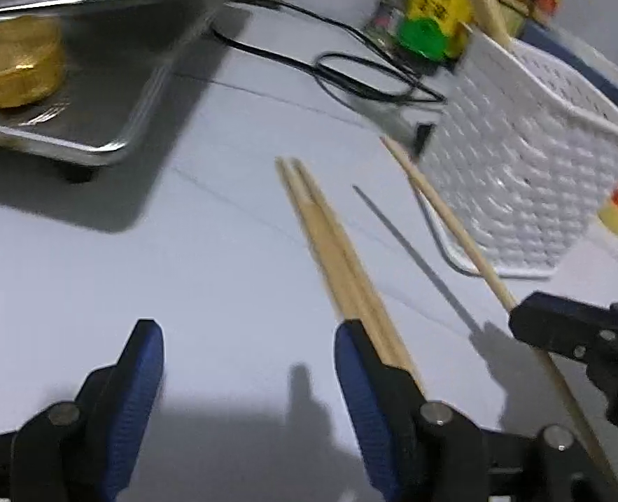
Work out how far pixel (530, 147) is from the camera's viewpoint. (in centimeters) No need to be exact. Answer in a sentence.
The distance from the camera to pixel (530, 147) is 18 cm.
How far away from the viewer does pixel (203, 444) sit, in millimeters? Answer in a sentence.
The range from the camera to pixel (203, 444) is 143 mm.
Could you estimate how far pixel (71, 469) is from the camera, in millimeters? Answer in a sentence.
Pixel (71, 469) appears at a camera distance of 62 mm.
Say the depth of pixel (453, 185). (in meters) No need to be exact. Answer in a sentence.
Pixel (453, 185) lies at roughly 0.25 m from the camera.
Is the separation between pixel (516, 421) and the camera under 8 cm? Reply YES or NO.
NO
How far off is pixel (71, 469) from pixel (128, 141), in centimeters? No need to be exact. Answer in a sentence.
From pixel (128, 141) to pixel (71, 469) it is 12 cm.
